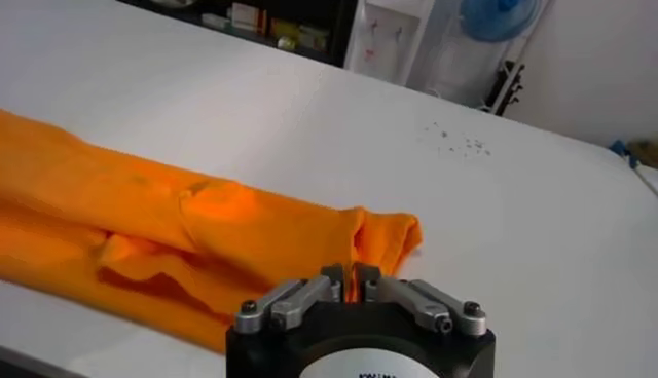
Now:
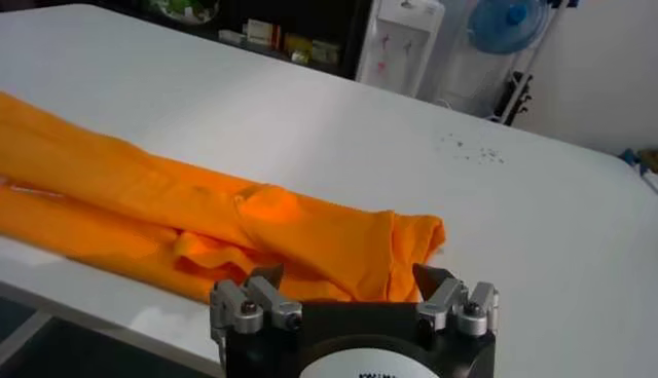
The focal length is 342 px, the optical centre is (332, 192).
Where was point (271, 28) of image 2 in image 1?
[257, 12]
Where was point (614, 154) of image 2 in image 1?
[605, 146]
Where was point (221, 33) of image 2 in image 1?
[204, 17]
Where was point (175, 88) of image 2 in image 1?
[133, 72]
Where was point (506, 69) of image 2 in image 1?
[498, 58]
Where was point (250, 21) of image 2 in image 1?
[234, 4]
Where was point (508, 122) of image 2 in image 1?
[499, 113]
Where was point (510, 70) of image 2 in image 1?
[502, 59]
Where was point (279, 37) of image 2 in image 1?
[265, 22]
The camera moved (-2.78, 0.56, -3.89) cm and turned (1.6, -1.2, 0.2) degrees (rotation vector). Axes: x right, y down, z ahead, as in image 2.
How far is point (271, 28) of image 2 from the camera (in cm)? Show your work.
In image 1: (257, 12)
Lens distortion: small
With the camera's turn undone = (257, 12) rotated by (-1.6, 1.2, -0.2) degrees = (265, 25)
Parallax in x = 265 - 271 = -6 px, too small to triangulate
Depth by eye ≈ 181.5 cm
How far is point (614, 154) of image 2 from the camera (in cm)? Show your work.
In image 1: (605, 146)
Lens distortion: small
With the camera's turn undone = (605, 146) rotated by (-1.6, 1.2, -0.2) degrees = (616, 154)
Parallax in x = 616 - 614 = 2 px, too small to triangulate
Depth by eye ≈ 186.1 cm
